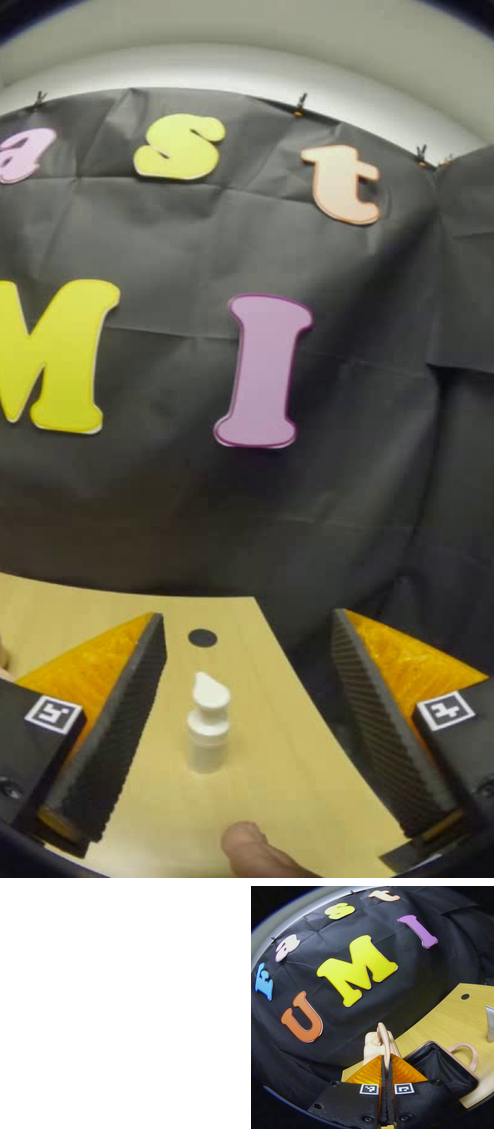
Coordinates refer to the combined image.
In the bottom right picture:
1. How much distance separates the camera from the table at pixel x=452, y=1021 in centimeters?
39.7 cm
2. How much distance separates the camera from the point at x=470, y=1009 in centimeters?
35.1 cm
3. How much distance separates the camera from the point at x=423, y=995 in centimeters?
54.3 cm
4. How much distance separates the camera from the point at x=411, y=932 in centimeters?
45.7 cm
